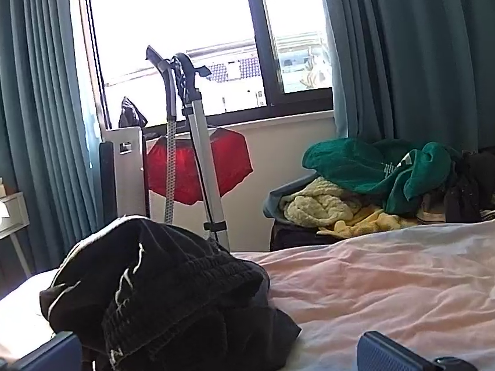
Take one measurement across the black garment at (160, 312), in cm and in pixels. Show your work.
True size ≈ 26.6 cm
Opposite edges: (62, 264), (274, 369)
Size in pixels = √((274 − 62)² + (369 − 264)²) = 237 px
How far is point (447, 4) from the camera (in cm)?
148.4
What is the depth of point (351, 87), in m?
1.639
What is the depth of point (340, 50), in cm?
159.7
